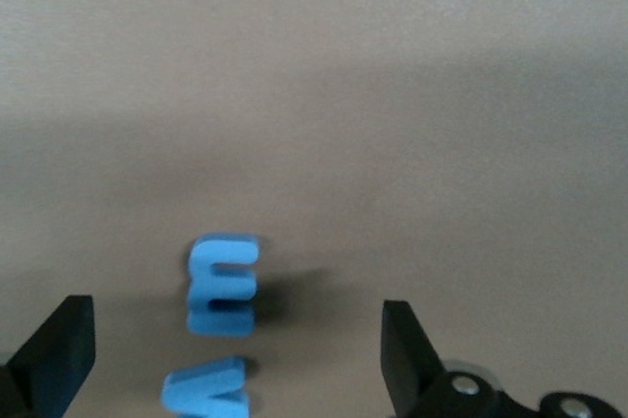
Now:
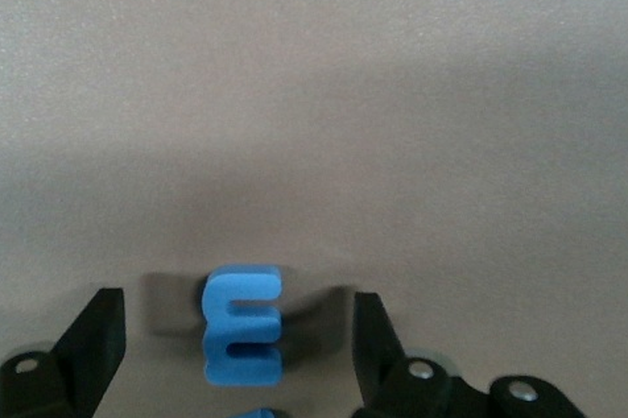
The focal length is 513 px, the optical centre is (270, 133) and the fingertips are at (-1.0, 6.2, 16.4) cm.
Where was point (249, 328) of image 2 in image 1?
[229, 287]
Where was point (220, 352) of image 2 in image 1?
[202, 307]
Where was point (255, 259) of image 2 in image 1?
[235, 228]
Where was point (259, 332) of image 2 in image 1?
[236, 292]
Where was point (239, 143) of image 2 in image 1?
[229, 128]
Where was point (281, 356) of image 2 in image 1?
[254, 312]
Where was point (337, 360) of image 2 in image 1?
[300, 317]
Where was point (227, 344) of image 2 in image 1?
[208, 300]
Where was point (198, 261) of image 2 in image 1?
[186, 228]
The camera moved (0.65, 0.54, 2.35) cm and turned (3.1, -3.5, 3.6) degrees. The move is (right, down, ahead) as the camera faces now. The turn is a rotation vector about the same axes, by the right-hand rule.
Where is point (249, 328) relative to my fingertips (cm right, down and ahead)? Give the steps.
In image 1: (229, 287)
Lens distortion: small
Without the rotation = (229, 287) rotated by (-3.1, 3.5, -3.6) degrees = (271, 319)
Shift in x = 271 − 249 = 22 px
Pixels from centre = 271 − 270 = 1 px
Depth = (focal length × move right − pixels from centre × move ahead) ÷ shift = (513 × 0.65 − 1 × 2.35) ÷ 22 = (333.45 − 2.35) ÷ 22 = 331.1 ÷ 22 = 15.1 cm
Right of the camera = (x − centre x) × depth ÷ focal length = (249 − 270) × 15.1 ÷ 513 = -0.6 cm
Down from the camera = (y − centre y) × depth ÷ focal length = (328 − 133) × 15.1 ÷ 513 = 5.7 cm
From the fingertips = (right, down, depth) − fingertips = (-0.6, 5.7, 15.1) − (-1.0, 6.2, 16.4) = (0.4, -0.5, -1.3) cm
Is that point where the fingertips would close? yes
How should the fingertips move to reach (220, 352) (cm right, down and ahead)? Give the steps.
In image 1: (202, 307)
Lens distortion: small
Without the rotation = (202, 307) rotated by (-3.1, 3.5, -3.6) degrees = (245, 340)
Shift in x = 245 − 220 = 25 px
Pixels from centre = 245 − 270 = -25 px
Depth = (focal length × move right − pixels from centre × move ahead) ÷ shift = (513 × 0.65 − (-25) × 2.35) ÷ 25 = (333.45 − (-58.75)) ÷ 25 = 392.2 ÷ 25 = 15.7 cm
Right of the camera = (x − centre x) × depth ÷ focal length = (220 − 270) × 15.7 ÷ 513 = -1.5 cm
Down from the camera = (y − centre y) × depth ÷ focal length = (352 − 133) × 15.7 ÷ 513 = 6.7 cm
From the fingertips = (right, down, depth) − fingertips = (-1.5, 6.7, 15.7) − (-1.0, 6.2, 16.4) = (-0.5, 0.5, -0.7) cm
Is that point where the fingertips would close? yes
